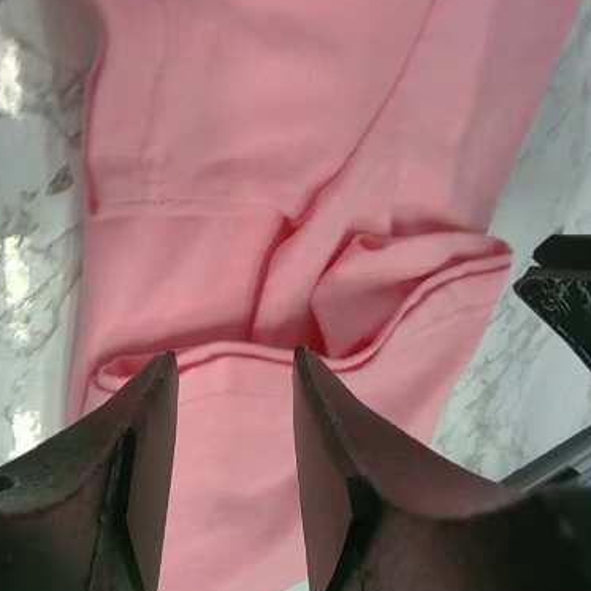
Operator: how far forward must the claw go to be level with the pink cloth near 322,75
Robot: ~9 centimetres
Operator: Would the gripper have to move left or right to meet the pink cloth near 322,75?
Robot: right
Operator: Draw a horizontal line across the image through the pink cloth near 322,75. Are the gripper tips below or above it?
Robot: below
